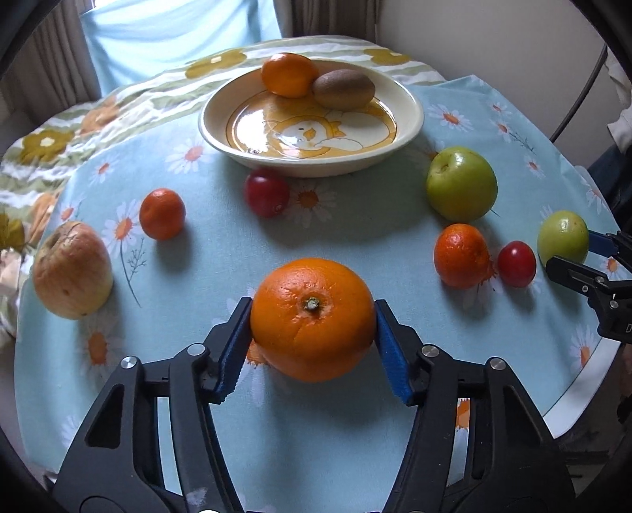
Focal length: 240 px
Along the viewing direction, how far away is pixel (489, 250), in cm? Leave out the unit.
14.8

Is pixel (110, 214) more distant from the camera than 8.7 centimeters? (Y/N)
Y

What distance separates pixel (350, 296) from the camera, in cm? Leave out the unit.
9.6

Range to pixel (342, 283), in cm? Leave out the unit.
9.9

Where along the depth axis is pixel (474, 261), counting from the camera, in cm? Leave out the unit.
11.4

